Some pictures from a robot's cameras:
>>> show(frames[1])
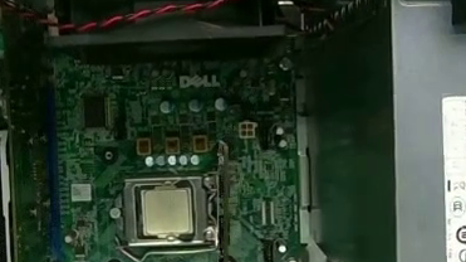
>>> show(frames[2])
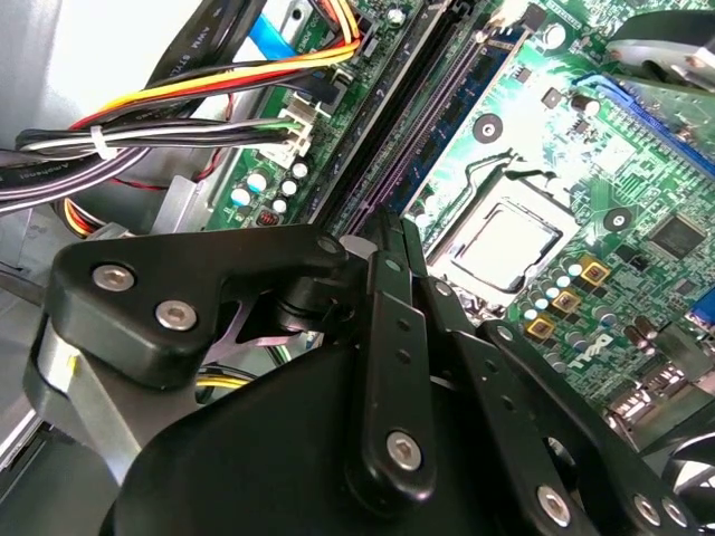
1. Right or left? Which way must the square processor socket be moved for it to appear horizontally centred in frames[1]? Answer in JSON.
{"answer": "right"}
